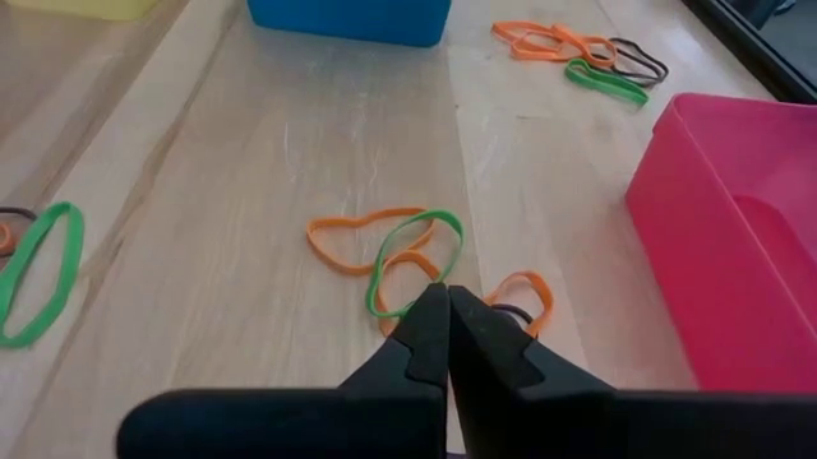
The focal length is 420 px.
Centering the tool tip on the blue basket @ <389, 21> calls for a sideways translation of 2.8 centimeters to the left.
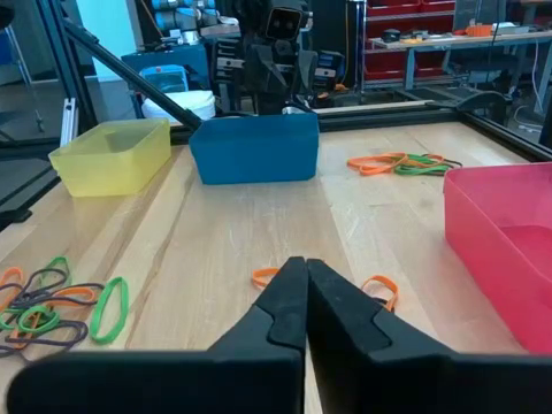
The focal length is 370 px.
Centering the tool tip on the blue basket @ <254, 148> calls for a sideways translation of 3.6 centimeters to the left.
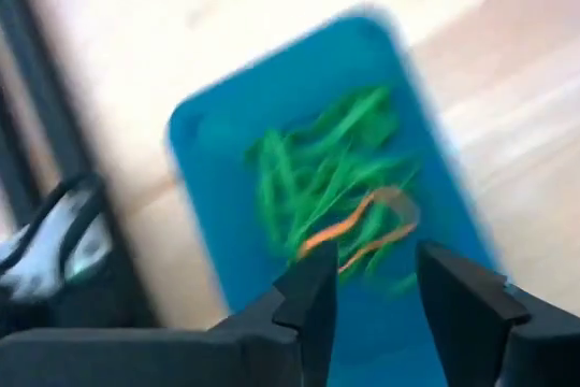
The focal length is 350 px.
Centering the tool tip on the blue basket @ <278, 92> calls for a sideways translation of 4.6 centimeters to the left.
